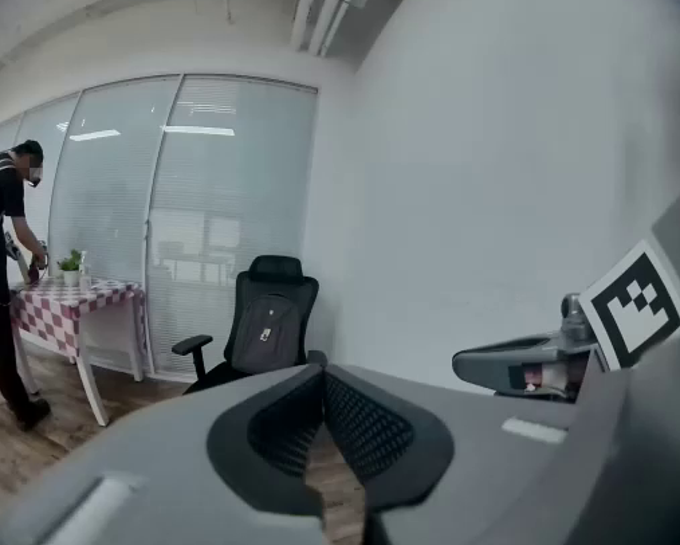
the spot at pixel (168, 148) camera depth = 99.8 cm.
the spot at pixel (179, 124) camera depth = 99.4 cm.
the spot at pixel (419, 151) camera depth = 74.9 cm.
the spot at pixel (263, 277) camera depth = 123.1 cm.
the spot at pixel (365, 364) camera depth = 106.6 cm.
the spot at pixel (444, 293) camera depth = 64.1 cm.
